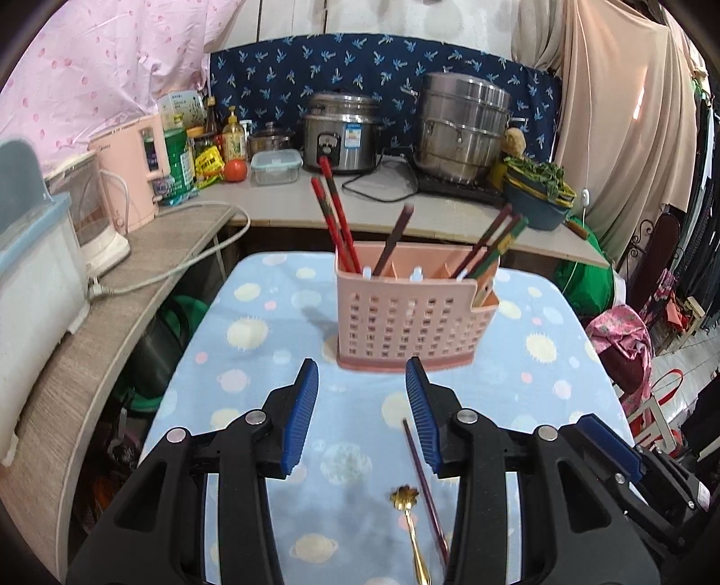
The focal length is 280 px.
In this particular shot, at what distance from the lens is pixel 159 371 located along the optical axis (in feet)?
1.465

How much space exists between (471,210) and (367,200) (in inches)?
11.30

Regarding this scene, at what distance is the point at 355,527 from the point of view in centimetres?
19.1

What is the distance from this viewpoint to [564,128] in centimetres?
71.6

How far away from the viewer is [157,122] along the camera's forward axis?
378 mm

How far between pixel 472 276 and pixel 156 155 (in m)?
0.645

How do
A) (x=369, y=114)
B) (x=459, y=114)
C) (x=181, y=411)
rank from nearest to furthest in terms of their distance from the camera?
(x=181, y=411), (x=459, y=114), (x=369, y=114)

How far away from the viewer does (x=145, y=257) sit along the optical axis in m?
0.382

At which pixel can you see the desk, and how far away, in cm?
(540, 386), 31.2 cm

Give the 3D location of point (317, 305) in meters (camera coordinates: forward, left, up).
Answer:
(0.422, 0.066, -0.021)

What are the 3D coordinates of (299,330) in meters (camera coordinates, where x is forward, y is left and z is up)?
(0.381, 0.087, -0.054)

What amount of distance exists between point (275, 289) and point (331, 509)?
1.122 ft

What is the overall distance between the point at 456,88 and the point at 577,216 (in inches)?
30.20

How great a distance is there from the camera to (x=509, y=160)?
657 mm

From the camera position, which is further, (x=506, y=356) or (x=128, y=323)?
(x=506, y=356)

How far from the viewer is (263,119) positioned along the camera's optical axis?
3.035ft

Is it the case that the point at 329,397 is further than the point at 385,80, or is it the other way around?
the point at 385,80

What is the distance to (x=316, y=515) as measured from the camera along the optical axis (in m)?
0.198
